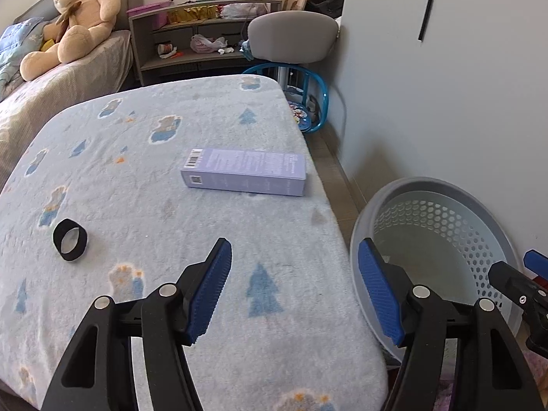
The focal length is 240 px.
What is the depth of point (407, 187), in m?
0.294
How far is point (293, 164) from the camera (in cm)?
28.4
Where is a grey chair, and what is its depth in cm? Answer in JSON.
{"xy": [293, 36], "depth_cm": 78.0}
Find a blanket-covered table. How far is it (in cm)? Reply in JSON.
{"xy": [146, 164], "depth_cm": 30.8}
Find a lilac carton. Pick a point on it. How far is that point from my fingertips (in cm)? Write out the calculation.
Where the fingertips would meet: pixel (294, 251), depth ≈ 13.1 cm
Lilac carton: pixel (245, 172), depth ≈ 27.0 cm
Ahead = object depth − fingertip depth = 27.0 − 13.1 = 13.9 cm
Right of the fingertips ≈ -5.6 cm
Down from the fingertips ≈ -5.3 cm
Total distance = √(ahead² + right² + down²) = √(13.9² + (-5.6)² + (-5.3)²) = 15.9 cm
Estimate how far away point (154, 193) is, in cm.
27.5
